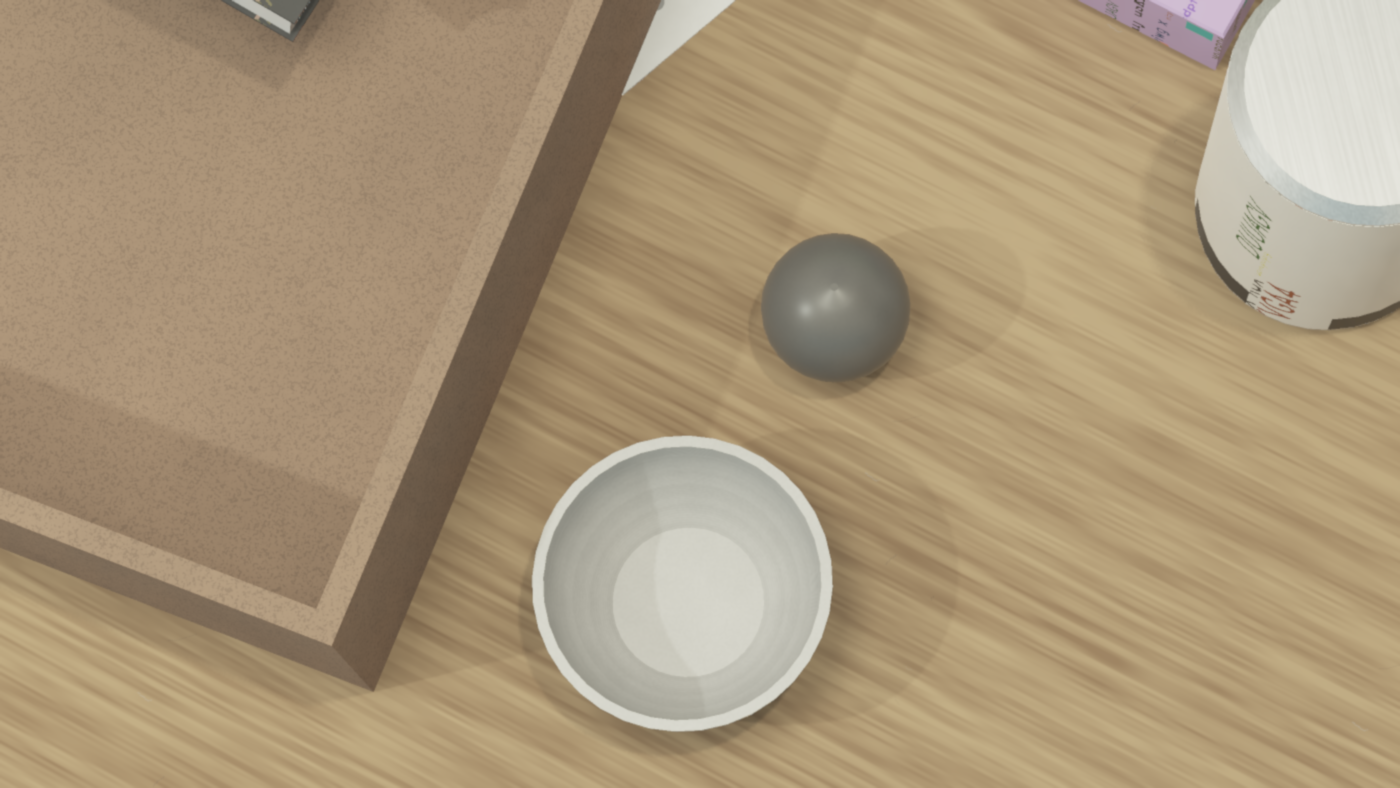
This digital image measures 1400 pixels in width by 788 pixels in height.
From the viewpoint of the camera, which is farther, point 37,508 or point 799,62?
point 799,62

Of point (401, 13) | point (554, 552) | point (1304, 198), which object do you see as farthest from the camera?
point (401, 13)

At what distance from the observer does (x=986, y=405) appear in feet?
3.230

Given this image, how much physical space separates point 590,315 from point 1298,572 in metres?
0.218

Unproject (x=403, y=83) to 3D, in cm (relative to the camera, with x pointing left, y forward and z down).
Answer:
(8.9, 101.6, -9.3)

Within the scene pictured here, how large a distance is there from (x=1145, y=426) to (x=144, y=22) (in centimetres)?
32.3

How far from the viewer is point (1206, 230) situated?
97.4 centimetres

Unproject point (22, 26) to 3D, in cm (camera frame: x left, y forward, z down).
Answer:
(20.5, 102.8, -11.1)

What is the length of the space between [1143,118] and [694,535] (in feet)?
0.598

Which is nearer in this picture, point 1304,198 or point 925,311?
point 1304,198

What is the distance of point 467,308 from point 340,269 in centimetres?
9.2

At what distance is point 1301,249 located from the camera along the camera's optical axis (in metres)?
0.914

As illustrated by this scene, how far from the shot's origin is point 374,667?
0.963 meters

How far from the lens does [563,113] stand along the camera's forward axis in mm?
945

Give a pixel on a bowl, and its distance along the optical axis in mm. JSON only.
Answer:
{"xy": [682, 583], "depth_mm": 972}

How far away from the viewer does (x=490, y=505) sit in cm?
98.5

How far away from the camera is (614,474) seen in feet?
3.143

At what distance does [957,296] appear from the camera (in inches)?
39.10
